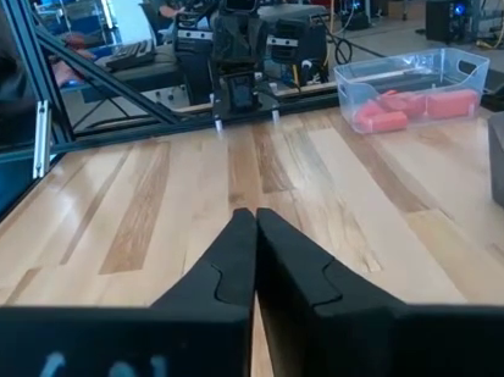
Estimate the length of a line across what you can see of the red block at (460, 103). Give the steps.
Physical span ≈ 7.3 cm
Edges: (428, 107), (479, 101)
Apparent span = √((479 - 428)² + (107 - 101)²) = 51 px
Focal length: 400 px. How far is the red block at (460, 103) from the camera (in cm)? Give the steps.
Distance = focal length × physical span / apparent span = 400 × 7.3 / 51 = 57.3 cm
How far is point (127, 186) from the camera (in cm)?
58.3
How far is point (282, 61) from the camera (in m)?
0.586
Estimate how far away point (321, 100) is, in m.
0.749
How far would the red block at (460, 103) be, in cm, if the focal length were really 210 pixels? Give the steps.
Distance = focal length × physical span / apparent span = 210 × 7.3 / 51 = 30.1 cm
